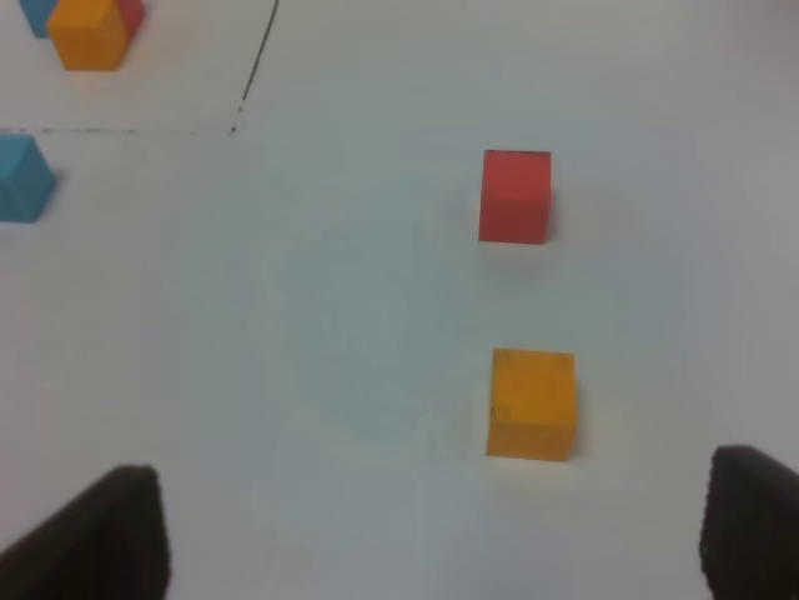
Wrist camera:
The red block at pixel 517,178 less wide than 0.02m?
Nope.
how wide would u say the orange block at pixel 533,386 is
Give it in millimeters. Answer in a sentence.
The real width of the orange block at pixel 533,386 is roughly 39mm.
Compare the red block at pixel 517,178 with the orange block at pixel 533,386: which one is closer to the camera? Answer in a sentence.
Of the two, the red block at pixel 517,178 and the orange block at pixel 533,386, the one nearest the camera is the orange block.
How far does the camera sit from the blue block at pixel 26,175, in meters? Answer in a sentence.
In camera coordinates, the blue block at pixel 26,175 has a depth of 0.48m.
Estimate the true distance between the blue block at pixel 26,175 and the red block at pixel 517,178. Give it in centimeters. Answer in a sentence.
A string stretched from the blue block at pixel 26,175 to the red block at pixel 517,178 would measure 30cm.
